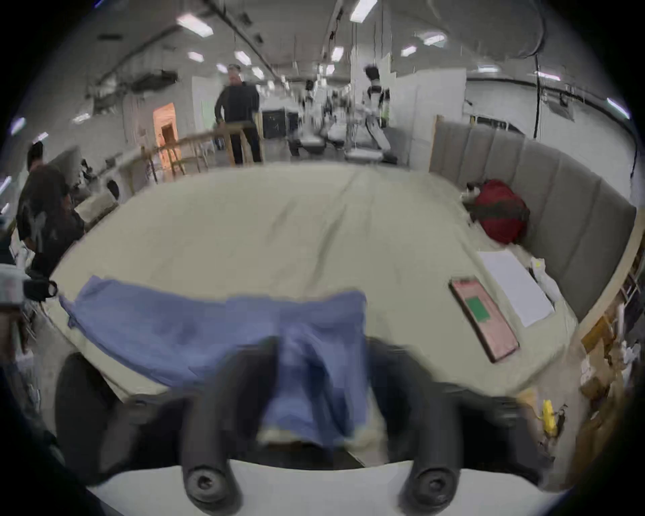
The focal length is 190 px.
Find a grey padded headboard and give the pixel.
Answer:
(559,196)

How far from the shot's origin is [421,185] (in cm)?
73.0

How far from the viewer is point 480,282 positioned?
291mm

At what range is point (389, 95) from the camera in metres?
1.720

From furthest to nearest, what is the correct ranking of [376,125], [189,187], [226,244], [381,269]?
[376,125]
[189,187]
[226,244]
[381,269]

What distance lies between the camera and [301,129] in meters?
3.222

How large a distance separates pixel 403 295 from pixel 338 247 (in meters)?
0.155

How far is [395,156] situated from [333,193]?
7.112 feet

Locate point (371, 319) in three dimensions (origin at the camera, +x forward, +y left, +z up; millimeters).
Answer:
(246, -67, -83)

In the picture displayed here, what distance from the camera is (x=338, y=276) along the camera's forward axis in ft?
1.013

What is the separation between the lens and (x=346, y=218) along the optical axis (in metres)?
0.460

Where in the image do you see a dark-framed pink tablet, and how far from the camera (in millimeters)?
[482,323], 217 millimeters

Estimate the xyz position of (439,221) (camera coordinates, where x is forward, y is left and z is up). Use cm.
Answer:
(47.3, -33.3, 10.4)

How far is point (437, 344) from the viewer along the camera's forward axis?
21.0 cm

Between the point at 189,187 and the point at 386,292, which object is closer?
the point at 386,292

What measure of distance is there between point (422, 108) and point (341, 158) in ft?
5.949

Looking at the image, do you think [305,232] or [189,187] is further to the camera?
[189,187]

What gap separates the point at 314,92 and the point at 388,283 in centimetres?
405.7

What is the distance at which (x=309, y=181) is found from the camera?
2.316ft
